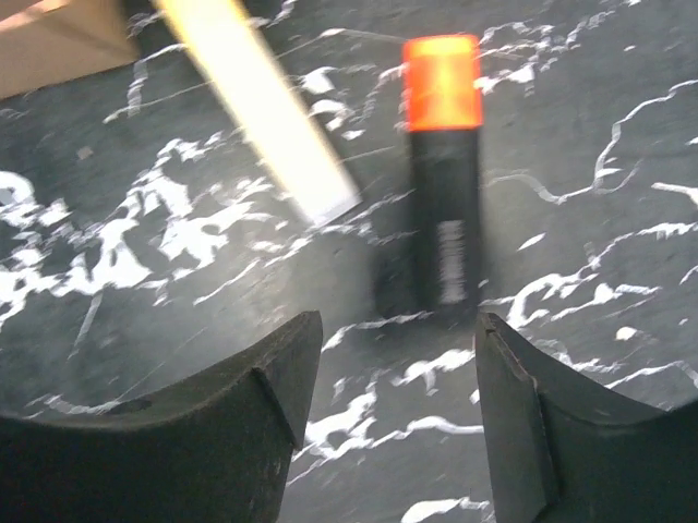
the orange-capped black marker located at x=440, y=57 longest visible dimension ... 0.109 m
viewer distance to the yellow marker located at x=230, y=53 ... 0.169 m
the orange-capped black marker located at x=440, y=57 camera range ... 0.172 m
